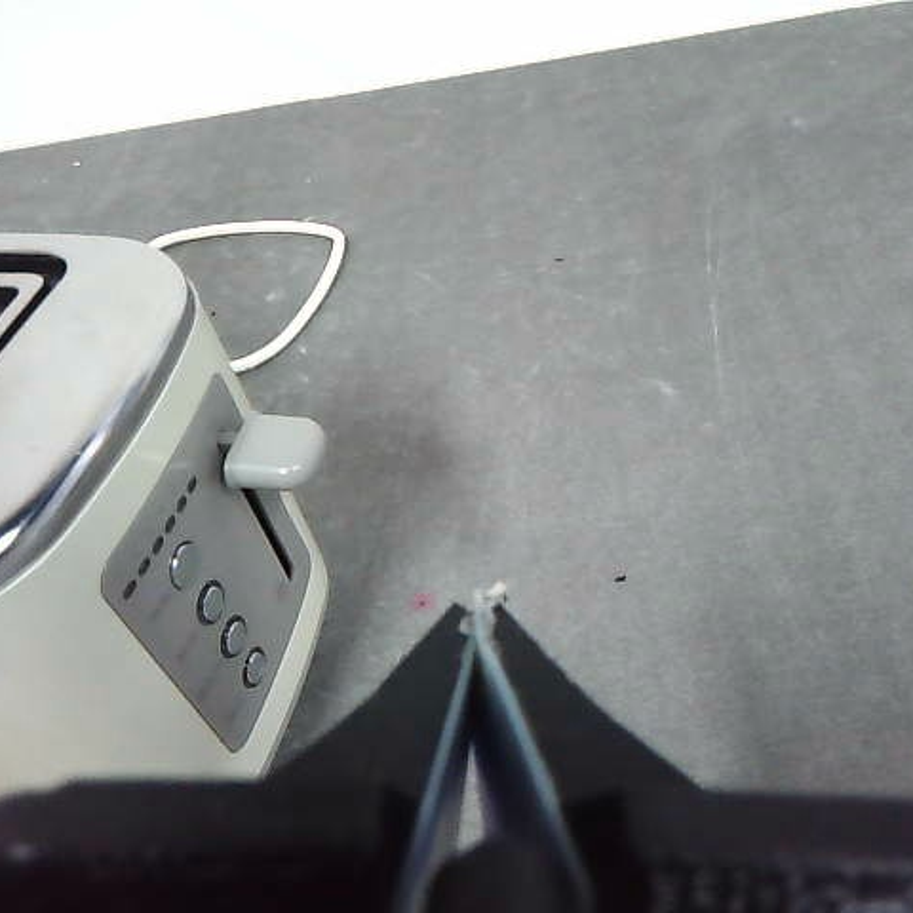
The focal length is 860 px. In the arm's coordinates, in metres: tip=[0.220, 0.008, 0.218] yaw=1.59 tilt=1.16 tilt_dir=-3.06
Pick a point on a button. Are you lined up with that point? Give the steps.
Button: at (183, 565)
Spot straight below the gripper: below the image
Error right in the image ≈ -0.102 m
Error up in the image ≈ 0.082 m
Image right, in the arm's axes = (cos(yaw), sin(yaw)) = (cos(1.59), sin(1.59)) = (-0.019, 1.000)
Image up, in the arm's axes = (-sin(yaw), cos(yaw)) = (-1.000, -0.019)
Move = error right * image right + error up * image up = -0.102 * (-0.019, 1.000) + 0.082 * (-1.000, -0.019) = (-0.080, -0.104) m
New position = tip + move = (0.220, 0.008) + (-0.080, -0.104) = (0.140, -0.096) m
Length of the move = sqrt((-0.080)^2 + (-0.104)^2) = 0.131 m
Lined up (within 0.02 m)? 0.131 >= 0.02, so no
